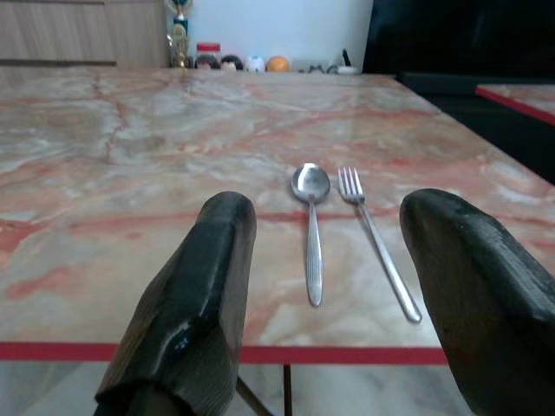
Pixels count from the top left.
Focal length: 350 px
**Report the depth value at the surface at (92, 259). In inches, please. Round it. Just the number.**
11

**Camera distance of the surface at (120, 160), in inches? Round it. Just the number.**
17

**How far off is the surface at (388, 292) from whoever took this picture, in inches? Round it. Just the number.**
10

